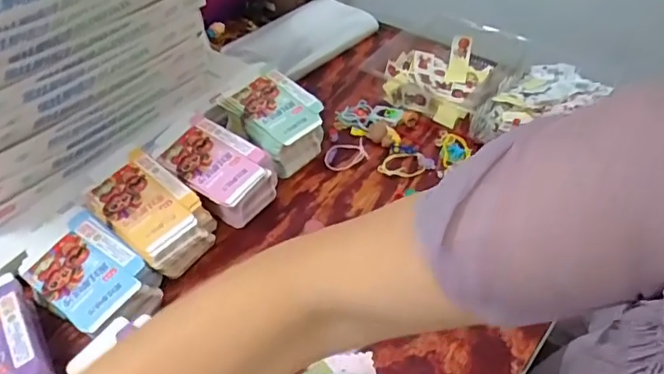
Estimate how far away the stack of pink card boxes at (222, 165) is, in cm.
64.8
